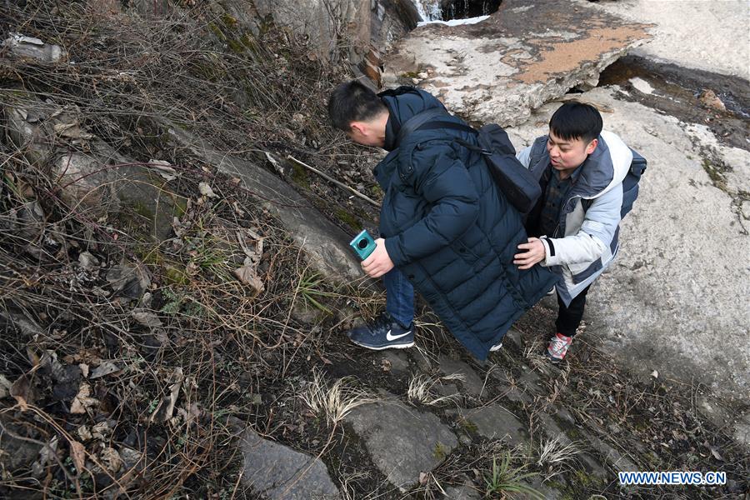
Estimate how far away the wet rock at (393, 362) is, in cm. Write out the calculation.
Edge pixels: (382, 362), (408, 362)
True span ≈ 15.6 cm
Span in pixels = 408 − 382 = 26 px
Focal length ≈ 470 px
Depth = focal length × true span / span in pixels = 470 × 15.6 / 26 = 282.0 cm
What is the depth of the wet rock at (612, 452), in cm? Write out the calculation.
Edge pixels: (580, 430), (634, 470)
True span ≈ 40.6 cm
Span in pixels = √((634 − 580)² + (470 − 430)²) = 67 px
Depth = focal length × true span / span in pixels = 470 × 40.6 / 67 = 284.8 cm
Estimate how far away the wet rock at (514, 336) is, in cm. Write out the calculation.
Edge pixels: (514, 327), (514, 346)
True span ≈ 14.2 cm
Span in pixels = 346 − 327 = 19 px
Depth = focal length × true span / span in pixels = 470 × 14.2 / 19 = 351.3 cm
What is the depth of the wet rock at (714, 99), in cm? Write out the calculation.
Edge pixels: (703, 89), (724, 111)
True span ≈ 38.2 cm
Span in pixels = √((724 − 703)² + (111 − 89)²) = 30 px
Depth = focal length × true span / span in pixels = 470 × 38.2 / 30 = 598.5 cm
